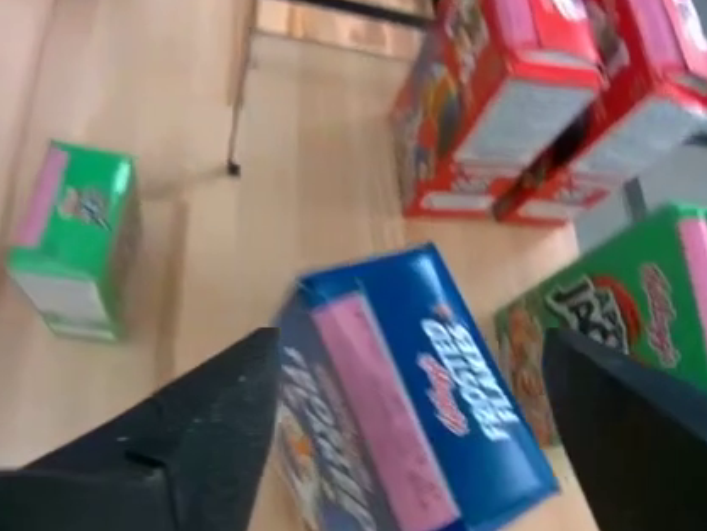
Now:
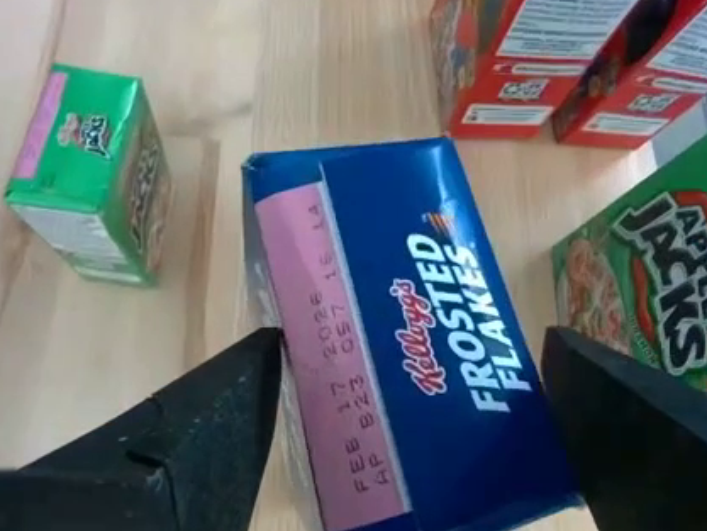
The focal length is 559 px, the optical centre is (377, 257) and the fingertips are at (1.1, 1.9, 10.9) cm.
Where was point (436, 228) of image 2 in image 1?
[440, 315]
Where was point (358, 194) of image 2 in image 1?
[385, 296]
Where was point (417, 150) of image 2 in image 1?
[415, 262]
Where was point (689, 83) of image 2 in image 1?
[601, 182]
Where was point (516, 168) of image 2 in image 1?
[463, 242]
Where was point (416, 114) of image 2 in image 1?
[379, 191]
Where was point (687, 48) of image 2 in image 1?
[598, 158]
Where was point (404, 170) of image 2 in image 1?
[413, 276]
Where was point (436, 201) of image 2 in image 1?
[437, 296]
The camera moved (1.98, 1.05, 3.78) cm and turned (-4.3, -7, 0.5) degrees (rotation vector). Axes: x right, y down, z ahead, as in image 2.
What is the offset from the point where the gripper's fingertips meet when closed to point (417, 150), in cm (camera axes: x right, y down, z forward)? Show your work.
In image 1: (415, 262)
Lens distortion: small
Without the rotation = (415, 262) rotated by (4.3, 7, -0.5) degrees = (485, 219)
Parallax in y = 219 - 150 = 69 px
Pixels from centre = 219 - 257 = -38 px
Depth = (focal length * move down - pixels from centre * move ahead) / parallax = (559 * 1.05 - (-38) * 3.78) / 69 = (586.95 - (-143.64)) / 69 = 730.59 / 69 = 10.6 cm
Right of the camera = (x - centre x) * depth / focal length = (417 - 377) * 10.6 / 559 = 0.8 cm
Down from the camera = (y - centre y) * depth / focal length = (150 - 257) * 10.6 / 559 = -2.0 cm
From the fingertips = (right, down, depth) - fingertips = (0.8, -2.0, 10.6) - (1.1, 1.9, 10.9) = (-0.3, -3.9, -0.3) cm
Is that point where the fingertips would close? no
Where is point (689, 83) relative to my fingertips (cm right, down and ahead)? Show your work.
In image 1: (601, 182)
Lens distortion: small
Without the rotation = (601, 182) rotated by (4.3, 7, -0.5) degrees = (688, 130)
Parallax in y = 130 - 83 = 47 px
Pixels from centre = 130 - 257 = -127 px
Depth = (focal length * move down - pixels from centre * move ahead) / parallax = (559 * 1.05 - (-127) * 3.78) / 47 = (586.95 - (-480.06)) / 47 = 1067.01 / 47 = 22.7 cm
Right of the camera: about 12.8 cm
Down from the camera: about -7.2 cm
From the fingertips = (right, down, depth) - fingertips = (12.8, -7.2, 22.7) - (1.1, 1.9, 10.9) = (11.7, -9.1, 11.8) cm
Is that point where the fingertips would close? no
